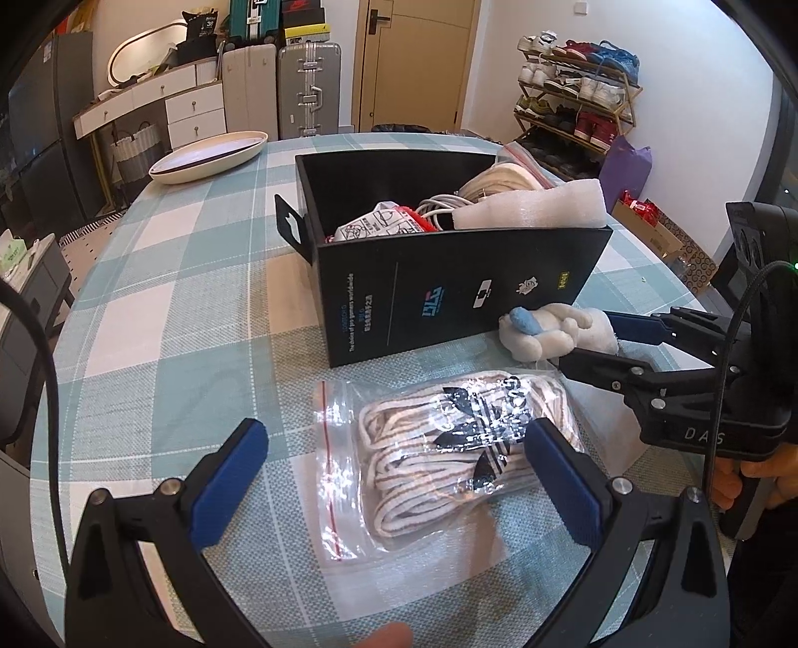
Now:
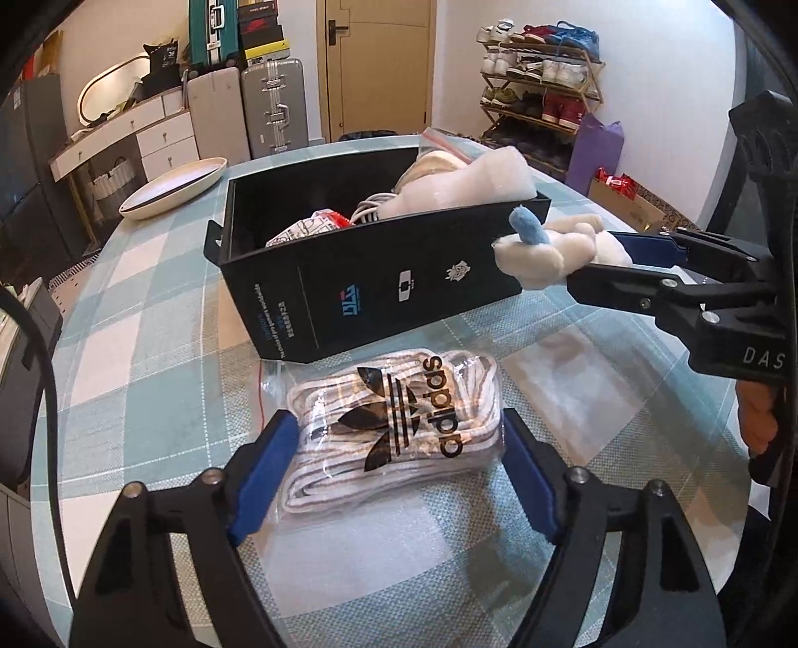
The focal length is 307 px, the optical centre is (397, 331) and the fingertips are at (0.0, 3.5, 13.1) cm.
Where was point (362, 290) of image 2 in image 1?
[445, 293]
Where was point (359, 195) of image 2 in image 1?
[422, 193]
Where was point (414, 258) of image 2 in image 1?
[496, 269]
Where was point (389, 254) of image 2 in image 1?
[478, 263]
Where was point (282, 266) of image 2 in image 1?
[378, 259]
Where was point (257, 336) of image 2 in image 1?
[332, 327]
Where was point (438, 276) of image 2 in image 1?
[510, 288]
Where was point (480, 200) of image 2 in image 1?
[561, 223]
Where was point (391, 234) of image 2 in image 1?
[484, 244]
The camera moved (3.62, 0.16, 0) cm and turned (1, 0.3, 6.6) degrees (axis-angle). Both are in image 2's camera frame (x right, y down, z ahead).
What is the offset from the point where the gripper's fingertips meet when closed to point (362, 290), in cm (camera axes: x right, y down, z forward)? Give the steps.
In image 1: (445, 293)
Lens distortion: small
With the camera's turn undone = (445, 293) rotated by (-1, -0.3, -6.6) degrees = (439, 293)
Shift in x = 439 - 362 = 77 px
Pixels from centre = 439 - 397 = 42 px
Depth = (focal length · move right - pixels from centre · move ahead) / shift = (307 · 3.62 - 42 · 0) / 77 = (1111.34 - 0) / 77 = 1111.34 / 77 = 14.4 cm
Right of the camera = (x - centre x) · depth / focal length = (362 - 397) · 14.4 / 307 = -1.6 cm
Down from the camera = (y - centre y) · depth / focal length = (290 - 331) · 14.4 / 307 = -1.9 cm
From the fingertips = (right, down, depth) - fingertips = (-1.6, -1.9, 14.4) - (0.0, 3.5, 13.1) = (-1.6, -5.4, 1.3) cm
Between the fingers? no
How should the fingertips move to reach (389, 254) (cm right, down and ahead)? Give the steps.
In image 1: (478, 263)
Lens distortion: small
With the camera's turn undone = (478, 263) rotated by (-1, -0.3, -6.6) degrees = (468, 260)
Shift in x = 468 - 389 = 79 px
Pixels from centre = 468 - 397 = 71 px
Depth = (focal length · move right - pixels from centre · move ahead) / shift = (307 · 3.62 - 71 · 0) / 79 = (1111.34 - 0) / 79 = 1111.34 / 79 = 14.1 cm
Right of the camera = (x - centre x) · depth / focal length = (389 - 397) · 14.1 / 307 = -0.4 cm
Down from the camera = (y - centre y) · depth / focal length = (254 - 331) · 14.1 / 307 = -3.5 cm
From the fingertips = (right, down, depth) - fingertips = (-0.4, -3.5, 14.1) - (0.0, 3.5, 13.1) = (-0.4, -7.0, 1.0) cm
Between the fingers? no
